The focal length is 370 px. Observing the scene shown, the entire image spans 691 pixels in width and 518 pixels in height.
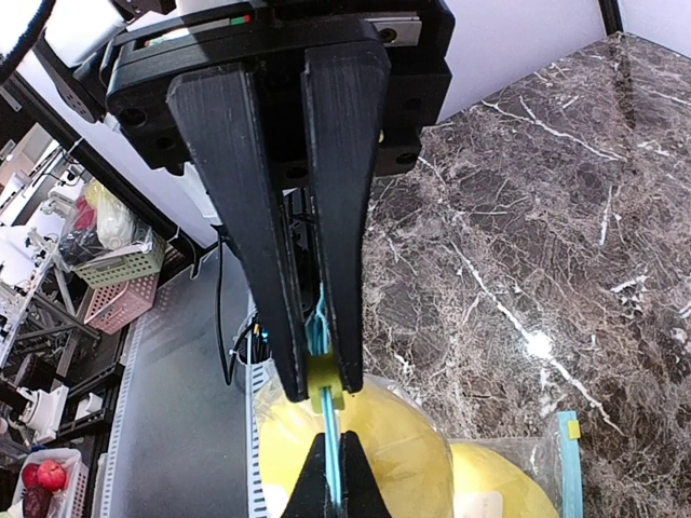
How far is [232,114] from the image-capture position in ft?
0.239

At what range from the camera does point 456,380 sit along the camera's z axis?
318 mm

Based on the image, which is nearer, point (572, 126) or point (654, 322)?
point (654, 322)

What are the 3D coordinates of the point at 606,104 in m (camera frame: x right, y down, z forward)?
(0.386, -0.222, 0.398)

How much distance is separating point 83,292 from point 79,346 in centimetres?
53.5

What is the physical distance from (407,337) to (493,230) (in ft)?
0.513

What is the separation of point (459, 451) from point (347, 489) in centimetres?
21.1

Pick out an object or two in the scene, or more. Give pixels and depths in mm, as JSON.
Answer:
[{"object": "yellow-green slider", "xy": [324, 378], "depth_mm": 81}]

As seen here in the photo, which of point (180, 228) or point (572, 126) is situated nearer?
point (572, 126)

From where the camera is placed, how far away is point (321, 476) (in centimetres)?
7.0

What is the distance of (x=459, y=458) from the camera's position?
0.744 ft

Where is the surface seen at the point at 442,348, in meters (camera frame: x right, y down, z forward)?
(0.105, 0.087, 0.348)

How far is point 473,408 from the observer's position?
0.958ft

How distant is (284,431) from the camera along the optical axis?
0.110 m

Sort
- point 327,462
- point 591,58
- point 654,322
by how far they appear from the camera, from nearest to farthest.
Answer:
point 327,462
point 654,322
point 591,58

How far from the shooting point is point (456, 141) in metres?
0.532

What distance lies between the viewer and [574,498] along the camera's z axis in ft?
0.587

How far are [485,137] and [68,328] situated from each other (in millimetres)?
3668
